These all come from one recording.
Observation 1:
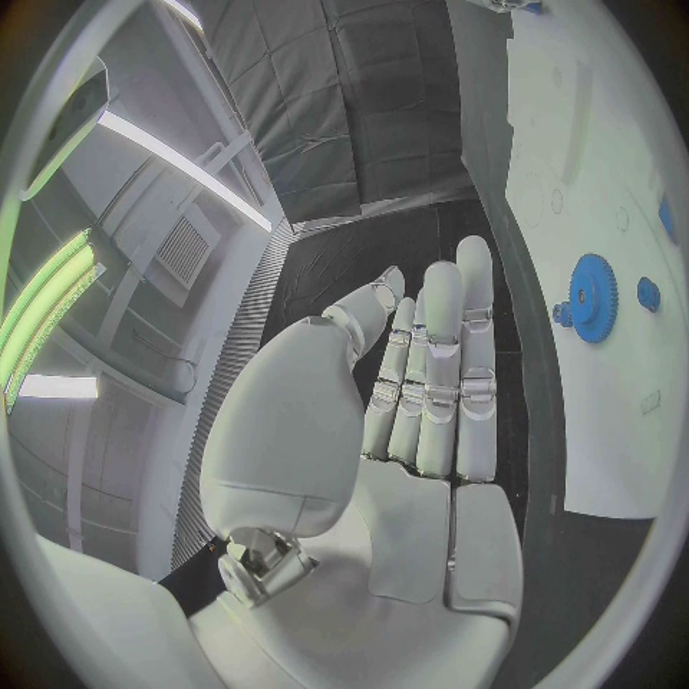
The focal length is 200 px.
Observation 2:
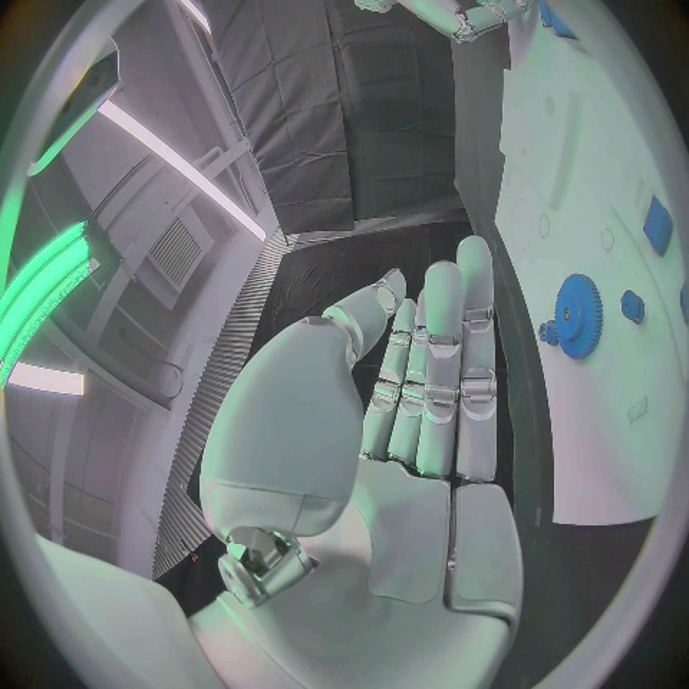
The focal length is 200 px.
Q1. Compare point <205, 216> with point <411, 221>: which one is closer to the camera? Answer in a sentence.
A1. Comparing how far point <205, 216> and point <411, 221> are from the camera, the nearer is point <411, 221>.

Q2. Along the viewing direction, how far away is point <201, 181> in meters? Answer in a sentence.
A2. From where the picture was taken, point <201, 181> is about 0.977 meters away.

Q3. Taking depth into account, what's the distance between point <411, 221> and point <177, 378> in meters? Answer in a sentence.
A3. The distance separating point <411, 221> and point <177, 378> is roughly 1.806 meters.

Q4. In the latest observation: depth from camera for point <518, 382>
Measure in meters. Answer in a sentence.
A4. The picture puts point <518, 382> at a depth of 0.224 meters.

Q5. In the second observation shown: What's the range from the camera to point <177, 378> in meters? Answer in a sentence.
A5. In camera coordinates, point <177, 378> has a depth of 1.100 meters.

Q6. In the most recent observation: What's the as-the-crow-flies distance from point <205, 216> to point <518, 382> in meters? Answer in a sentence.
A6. Going straight from point <205, 216> to point <518, 382> covers 2.483 meters.

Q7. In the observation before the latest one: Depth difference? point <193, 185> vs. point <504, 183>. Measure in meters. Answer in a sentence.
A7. The extra depth of point <193, 185> over point <504, 183> is 0.820 meters.

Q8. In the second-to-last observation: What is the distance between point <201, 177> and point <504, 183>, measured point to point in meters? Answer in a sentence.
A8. As the crow flies, point <201, 177> to point <504, 183> is 1.666 meters.

